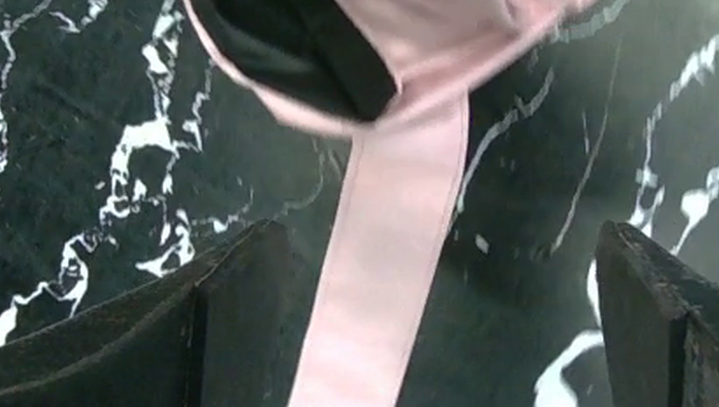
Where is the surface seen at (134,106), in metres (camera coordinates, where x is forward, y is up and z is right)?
(0.218, 0.027, -0.060)

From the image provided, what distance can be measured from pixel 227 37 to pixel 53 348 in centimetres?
9.3

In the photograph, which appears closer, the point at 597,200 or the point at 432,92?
the point at 432,92

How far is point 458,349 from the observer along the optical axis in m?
0.216

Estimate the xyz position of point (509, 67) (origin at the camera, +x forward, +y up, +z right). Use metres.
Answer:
(0.191, 0.035, 0.039)

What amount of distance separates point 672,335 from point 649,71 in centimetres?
10.9

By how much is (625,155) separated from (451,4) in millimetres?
70

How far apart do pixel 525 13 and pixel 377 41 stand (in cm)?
3.4

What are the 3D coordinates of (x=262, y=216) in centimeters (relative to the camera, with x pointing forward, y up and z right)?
(21.8, -0.3, -2.6)

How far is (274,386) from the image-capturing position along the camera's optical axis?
0.232 meters

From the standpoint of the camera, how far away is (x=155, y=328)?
0.097 meters

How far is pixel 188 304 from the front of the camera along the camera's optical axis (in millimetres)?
106

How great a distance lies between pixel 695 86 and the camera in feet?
0.594

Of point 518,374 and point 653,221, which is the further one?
point 518,374

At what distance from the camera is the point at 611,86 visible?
0.186 meters

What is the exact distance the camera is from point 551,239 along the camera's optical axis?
201 mm

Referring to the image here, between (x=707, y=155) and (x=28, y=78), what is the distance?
184 millimetres

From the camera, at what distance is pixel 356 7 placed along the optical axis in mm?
162

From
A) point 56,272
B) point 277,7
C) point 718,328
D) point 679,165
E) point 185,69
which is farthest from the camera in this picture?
point 56,272

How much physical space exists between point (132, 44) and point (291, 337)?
0.302ft

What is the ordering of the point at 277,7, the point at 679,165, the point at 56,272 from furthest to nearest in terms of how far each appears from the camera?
1. the point at 56,272
2. the point at 679,165
3. the point at 277,7

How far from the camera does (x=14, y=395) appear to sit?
0.239ft

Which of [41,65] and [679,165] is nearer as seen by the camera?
[679,165]
